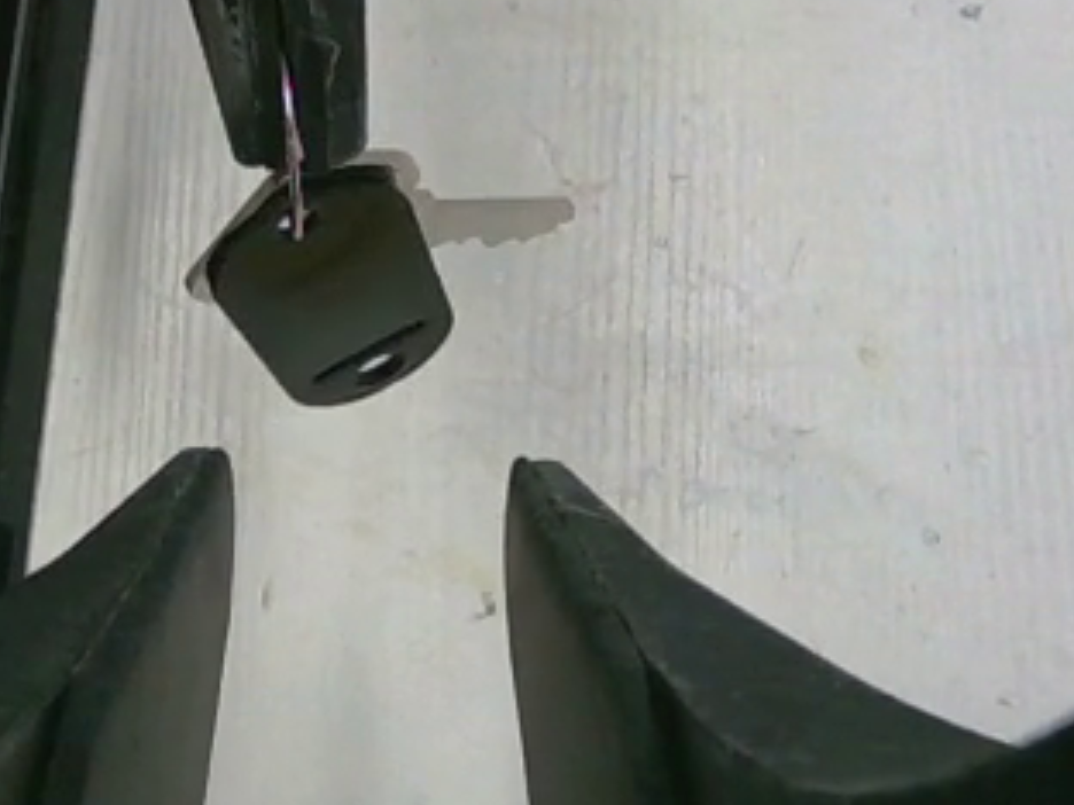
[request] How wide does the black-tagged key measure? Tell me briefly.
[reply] Maybe 2.0 centimeters.
